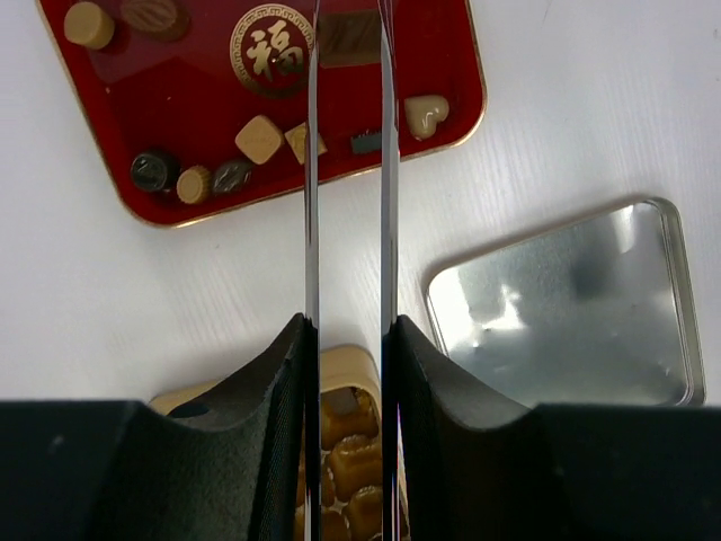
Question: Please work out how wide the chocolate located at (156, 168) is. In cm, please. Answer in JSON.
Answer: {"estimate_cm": 2.9}

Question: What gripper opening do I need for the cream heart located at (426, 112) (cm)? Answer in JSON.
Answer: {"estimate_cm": 2.6}

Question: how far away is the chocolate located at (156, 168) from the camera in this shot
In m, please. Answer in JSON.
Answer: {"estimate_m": 0.278}

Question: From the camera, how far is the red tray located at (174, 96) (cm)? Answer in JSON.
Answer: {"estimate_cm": 28.2}

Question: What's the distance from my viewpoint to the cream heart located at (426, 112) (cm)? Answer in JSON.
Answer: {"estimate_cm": 27.9}

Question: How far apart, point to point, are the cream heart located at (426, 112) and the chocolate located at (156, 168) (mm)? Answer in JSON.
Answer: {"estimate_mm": 175}

